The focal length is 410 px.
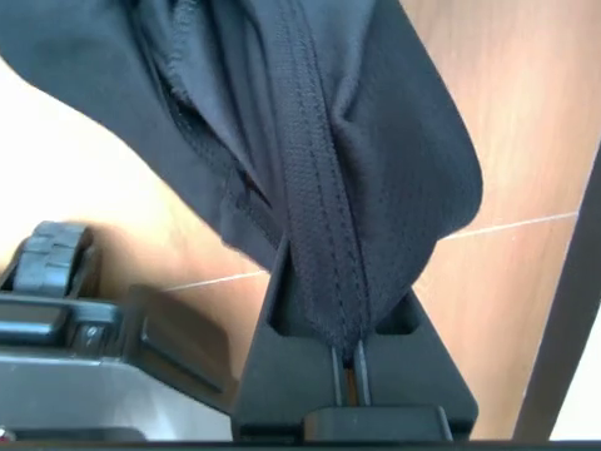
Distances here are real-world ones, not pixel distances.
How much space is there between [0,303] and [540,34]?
2.484 ft

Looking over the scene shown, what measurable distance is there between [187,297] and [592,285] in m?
0.77

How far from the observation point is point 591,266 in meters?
0.79

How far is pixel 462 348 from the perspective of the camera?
0.86m

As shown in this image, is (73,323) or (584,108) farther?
(584,108)

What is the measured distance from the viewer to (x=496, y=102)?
2.055ft

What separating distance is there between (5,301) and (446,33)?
616 millimetres

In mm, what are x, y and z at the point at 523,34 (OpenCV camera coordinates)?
(325, -278, 589)

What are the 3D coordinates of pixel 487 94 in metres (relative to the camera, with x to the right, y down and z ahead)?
(0.285, -0.199, 0.618)

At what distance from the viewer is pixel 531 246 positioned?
2.581ft

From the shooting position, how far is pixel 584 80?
64.6cm

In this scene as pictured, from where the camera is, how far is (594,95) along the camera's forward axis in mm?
662

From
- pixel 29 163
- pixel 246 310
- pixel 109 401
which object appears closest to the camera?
pixel 109 401

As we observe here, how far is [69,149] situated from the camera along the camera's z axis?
512mm

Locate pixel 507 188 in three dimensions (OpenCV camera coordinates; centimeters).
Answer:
(35.9, -6.4, 70.5)

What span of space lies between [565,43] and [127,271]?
0.74 meters

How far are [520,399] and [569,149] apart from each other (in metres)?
0.63

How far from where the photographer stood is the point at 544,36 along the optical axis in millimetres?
597

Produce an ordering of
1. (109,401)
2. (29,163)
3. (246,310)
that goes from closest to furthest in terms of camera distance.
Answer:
1. (109,401)
2. (29,163)
3. (246,310)

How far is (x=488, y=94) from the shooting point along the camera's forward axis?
2.028ft

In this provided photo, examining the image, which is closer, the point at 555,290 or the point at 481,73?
the point at 481,73

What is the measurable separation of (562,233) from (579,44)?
0.35m
